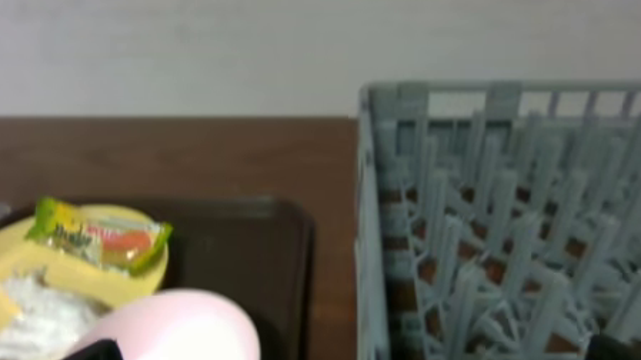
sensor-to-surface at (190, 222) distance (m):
0.454
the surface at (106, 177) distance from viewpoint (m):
0.527
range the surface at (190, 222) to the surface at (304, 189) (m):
0.120
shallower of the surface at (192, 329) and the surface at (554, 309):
surface at (554, 309)
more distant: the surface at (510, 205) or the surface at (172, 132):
surface at (172, 132)
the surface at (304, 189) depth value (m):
0.494
